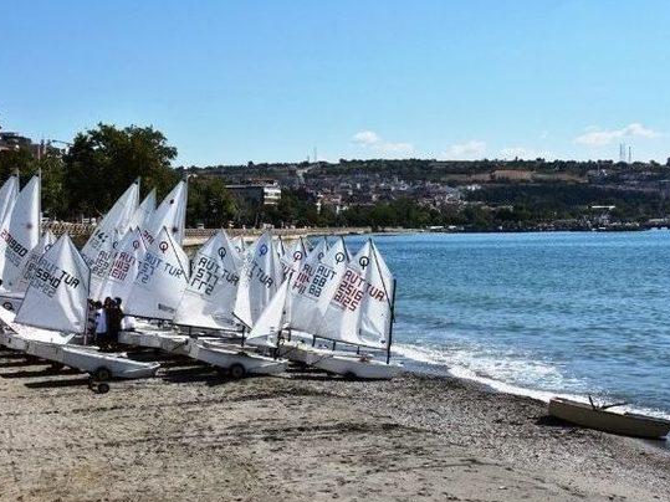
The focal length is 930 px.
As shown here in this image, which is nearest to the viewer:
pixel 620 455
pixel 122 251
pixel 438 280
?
pixel 620 455

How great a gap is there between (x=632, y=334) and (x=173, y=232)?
66.4ft

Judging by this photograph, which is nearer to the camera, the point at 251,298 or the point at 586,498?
the point at 586,498

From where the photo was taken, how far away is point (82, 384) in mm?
18910

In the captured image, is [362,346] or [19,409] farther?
[362,346]

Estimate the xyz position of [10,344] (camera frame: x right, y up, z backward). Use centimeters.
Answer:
(-709, -205, -2053)

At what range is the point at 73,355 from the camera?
19082 millimetres

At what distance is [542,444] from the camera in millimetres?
16351

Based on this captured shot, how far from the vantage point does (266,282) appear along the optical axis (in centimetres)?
2295

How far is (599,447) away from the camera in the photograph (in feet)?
53.8

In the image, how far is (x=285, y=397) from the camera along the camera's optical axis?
1881 cm

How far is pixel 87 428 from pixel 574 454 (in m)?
8.06

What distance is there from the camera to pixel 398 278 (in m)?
76.8

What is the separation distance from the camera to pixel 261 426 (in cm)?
1586

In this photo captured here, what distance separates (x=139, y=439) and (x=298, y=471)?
9.68 feet

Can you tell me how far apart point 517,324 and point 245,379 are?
902 inches

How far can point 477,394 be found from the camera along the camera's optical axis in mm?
21792

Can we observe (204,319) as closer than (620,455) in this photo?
No

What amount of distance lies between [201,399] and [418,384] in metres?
6.37

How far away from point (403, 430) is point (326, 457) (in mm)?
2766

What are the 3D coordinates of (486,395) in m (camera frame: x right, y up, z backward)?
(3.51, -3.35, -21.59)

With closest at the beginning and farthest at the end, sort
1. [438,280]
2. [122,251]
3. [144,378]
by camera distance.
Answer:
1. [144,378]
2. [122,251]
3. [438,280]

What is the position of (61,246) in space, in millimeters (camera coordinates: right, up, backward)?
(-5923, 94, -20311)
